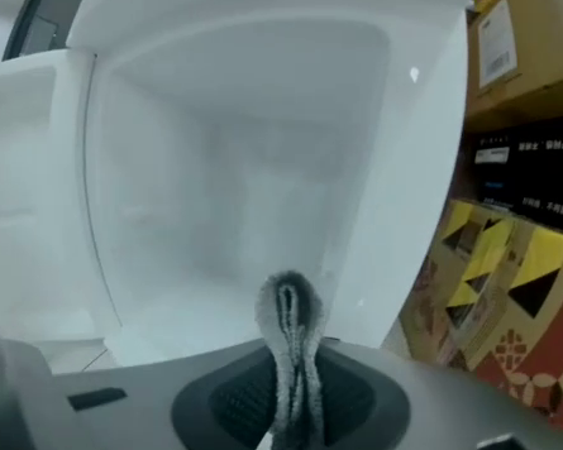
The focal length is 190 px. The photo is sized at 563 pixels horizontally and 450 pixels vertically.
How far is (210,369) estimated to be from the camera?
0.062 meters

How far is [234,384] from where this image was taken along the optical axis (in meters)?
0.058

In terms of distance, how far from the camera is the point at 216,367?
64 millimetres

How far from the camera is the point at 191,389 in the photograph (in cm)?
4.9

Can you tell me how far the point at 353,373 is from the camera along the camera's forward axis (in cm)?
5.8

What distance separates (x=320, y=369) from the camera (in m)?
0.074

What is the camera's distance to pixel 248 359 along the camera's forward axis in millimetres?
71

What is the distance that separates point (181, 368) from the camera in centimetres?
6.1

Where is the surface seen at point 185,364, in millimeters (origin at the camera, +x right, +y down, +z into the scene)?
(-41, 57, 63)

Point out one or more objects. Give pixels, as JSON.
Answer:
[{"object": "cabinet", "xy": [230, 149]}, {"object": "cloth", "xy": [290, 314]}]
